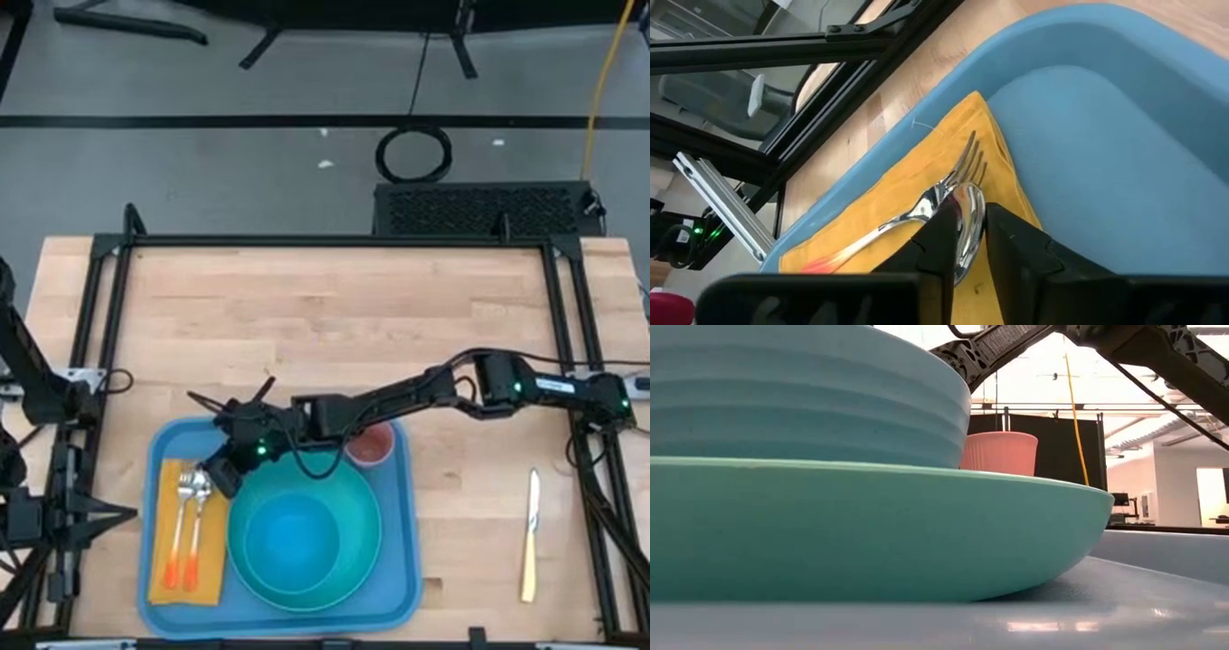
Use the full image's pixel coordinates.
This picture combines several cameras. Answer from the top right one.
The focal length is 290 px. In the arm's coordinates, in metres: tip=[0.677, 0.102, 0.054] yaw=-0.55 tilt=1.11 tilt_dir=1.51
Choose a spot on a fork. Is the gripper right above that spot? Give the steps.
Fork: pixel (920, 209)
Where the gripper would land: (1021, 237)
Offset right in the picture ~ -0.052 m
Offset up in the picture ~ 0.023 m
Picture right, in the arm's axes = (cos(yaw), sin(yaw)) = (cos(-0.55), sin(-0.55)) = (0.853, -0.523)
Picture up, in the arm's axes = (-sin(yaw), cos(yaw)) = (0.523, 0.853)
Move = offset right * picture right + offset up * picture up = -0.052 * (0.853, -0.523) + 0.023 * (0.523, 0.853) = (-0.032, 0.047) m
Target = tip + move = (0.677, 0.102) + (-0.032, 0.047) = (0.645, 0.149) m
Distance to move = sqrt((-0.032)**2 + 0.047**2) = 0.057 m
Lined up (within 0.02 m)? 0.057 >= 0.02, so no
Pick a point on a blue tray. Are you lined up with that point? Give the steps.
Blue tray: pixel (1084, 117)
Where the gripper would land: (1021, 237)
Offset right in the picture ~ 0.040 m
Offset up in the picture ~ 0.047 m
Picture right, in the arm's axes = (cos(yaw), sin(yaw)) = (cos(-0.55), sin(-0.55)) = (0.853, -0.523)
Picture up, in the arm's axes = (-sin(yaw), cos(yaw)) = (0.523, 0.853)
Move = offset right * picture right + offset up * picture up = 0.040 * (0.853, -0.523) + 0.047 * (0.523, 0.853) = (0.059, 0.019) m
Target = tip + move = (0.677, 0.102) + (0.059, 0.019) = (0.736, 0.121) m
Distance to move = sqrt(0.059**2 + 0.019**2) = 0.062 m
Lined up (within 0.02 m)? 0.062 >= 0.02, so no
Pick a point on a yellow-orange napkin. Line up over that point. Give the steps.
Yellow-orange napkin: pixel (912, 180)
Where the gripper would land: (1021, 237)
Offset right in the picture ~ -0.060 m
Offset up in the picture ~ 0.045 m
Picture right, in the arm's axes = (cos(yaw), sin(yaw)) = (cos(-0.55), sin(-0.55)) = (0.853, -0.523)
Picture up, in the arm's axes = (-sin(yaw), cos(yaw)) = (0.523, 0.853)
Move = offset right * picture right + offset up * picture up = -0.060 * (0.853, -0.523) + 0.045 * (0.523, 0.853) = (-0.028, 0.070) m
Target = tip + move = (0.677, 0.102) + (-0.028, 0.070) = (0.649, 0.172) m
Distance to move = sqrt((-0.028)**2 + 0.070**2) = 0.075 m
Already lined up (within 0.02 m)? 0.075 >= 0.02, so no
